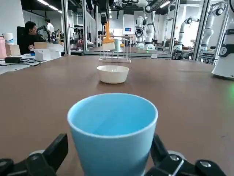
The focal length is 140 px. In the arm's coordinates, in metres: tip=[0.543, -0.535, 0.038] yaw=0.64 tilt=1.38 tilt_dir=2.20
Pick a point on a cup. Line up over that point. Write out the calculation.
Cup: pixel (112, 128)
Where the gripper would land: (110, 137)
Gap right in the image ≈ 0.003 m
Gap up in the image ≈ 0.007 m
Image right, in the arm's axes = (cos(yaw), sin(yaw)) = (cos(0.64), sin(0.64)) = (0.802, 0.597)
Image up, in the arm's axes = (-sin(yaw), cos(yaw)) = (-0.597, 0.802)
Move = gap right × image right + gap up × image up = 0.003 × (0.802, 0.597) + 0.007 × (-0.597, 0.802) = (-0.002, 0.007) m
Goal = tip + move = (0.543, -0.535) + (-0.002, 0.007) = (0.541, -0.528) m
Length of the move = √((-0.002)² + 0.007²) = 0.007 m
Lined up already (within 0.02 m)? 0.007 < 0.02, so yes
